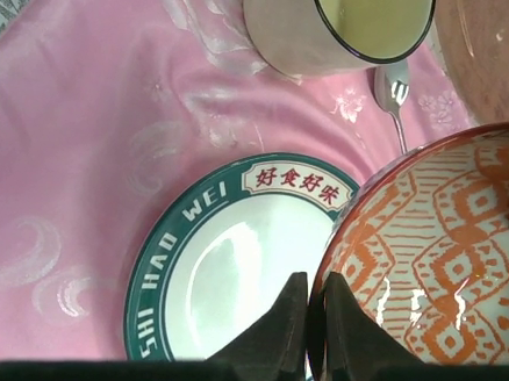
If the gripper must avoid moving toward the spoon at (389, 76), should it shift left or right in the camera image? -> left
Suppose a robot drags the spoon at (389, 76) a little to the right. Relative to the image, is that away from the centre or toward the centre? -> away from the centre
